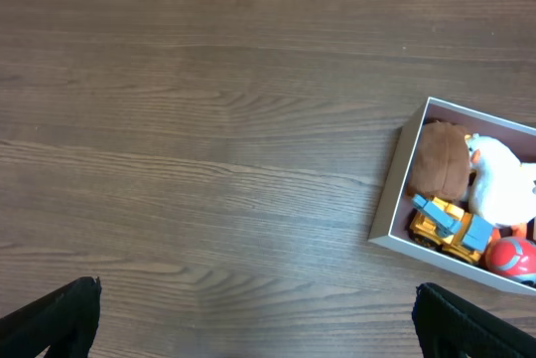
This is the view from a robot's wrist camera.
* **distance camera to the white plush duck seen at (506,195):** 40cm
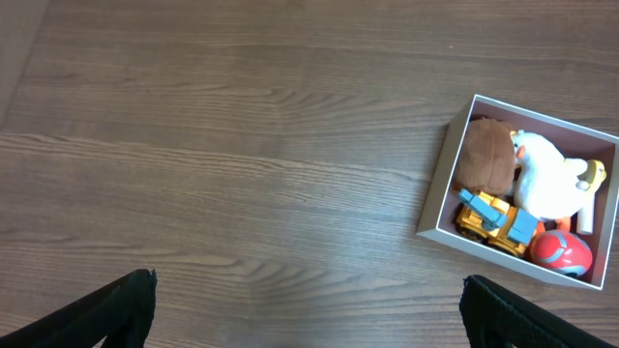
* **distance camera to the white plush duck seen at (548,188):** 40cm
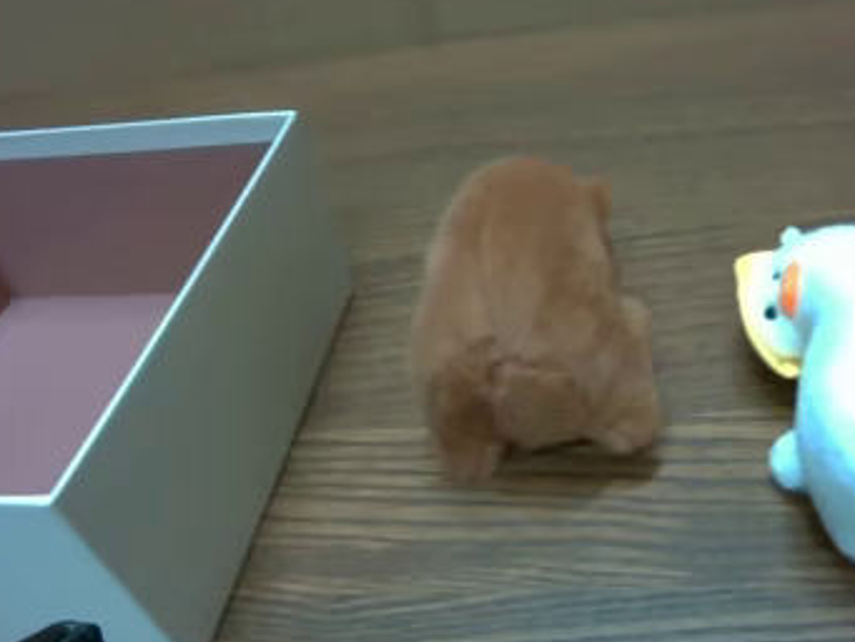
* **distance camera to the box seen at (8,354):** 39cm
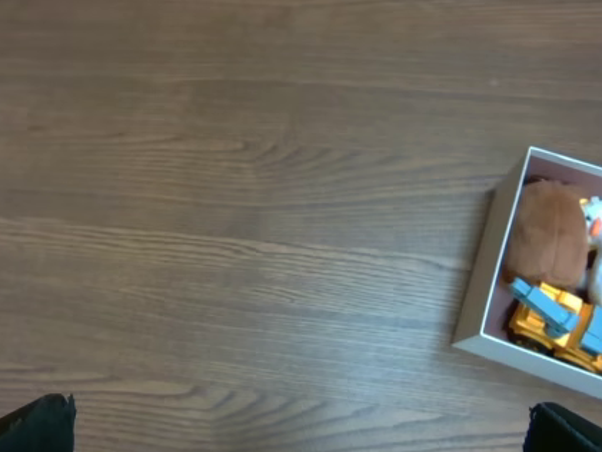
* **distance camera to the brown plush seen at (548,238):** 42cm
